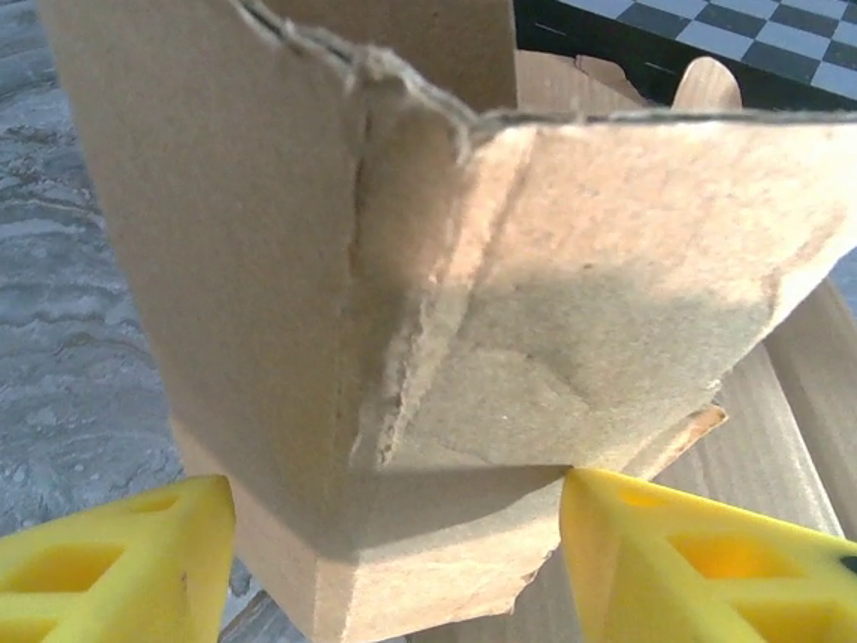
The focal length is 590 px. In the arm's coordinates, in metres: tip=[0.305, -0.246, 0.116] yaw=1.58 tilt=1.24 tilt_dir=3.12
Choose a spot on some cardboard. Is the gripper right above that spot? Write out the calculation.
Cardboard: pixel (416, 305)
Spot straight below the gripper: (394, 505)
Gap right in the picture ≈ -0.001 m
Gap up in the picture ≈ -0.004 m
Picture right, in the arm's axes = (cos(yaw), sin(yaw)) = (cos(1.58), sin(1.58)) = (-0.009, 1.000)
Picture up, in the arm's axes = (-sin(yaw), cos(yaw)) = (-1.000, -0.009)
Move = gap right × picture right + gap up × picture up = -0.001 × (-0.009, 1.000) + (-0.004) × (-1.000, -0.009) = (0.004, -0.001) m
New position = tip + move = (0.305, -0.246) + (0.004, -0.001) = (0.309, -0.247) m
Distance to move = √(0.004² + (-0.001)²) = 0.004 m
Lined up (within 0.02 m)? 0.004 < 0.02, so yes
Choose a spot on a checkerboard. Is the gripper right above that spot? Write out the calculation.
Checkerboard: pixel (794, 33)
Spot straight below the gripper: (394, 505)
Gap right in the picture ≈ 0.267 m
Gap up in the picture ≈ 0.346 m
Picture right, in the arm's axes = (cos(yaw), sin(yaw)) = (cos(1.58), sin(1.58)) = (-0.009, 1.000)
Picture up, in the arm's axes = (-sin(yaw), cos(yaw)) = (-1.000, -0.009)
Move = gap right × picture right + gap up × picture up = 0.267 × (-0.009, 1.000) + 0.346 × (-1.000, -0.009) = (-0.348, 0.264) m
New position = tip + move = (0.305, -0.246) + (-0.348, 0.264) = (-0.043, 0.018) m
Distance to move = √((-0.348)² + 0.264²) = 0.437 m
Lined up (within 0.02 m)? 0.437 ≥ 0.02, so no
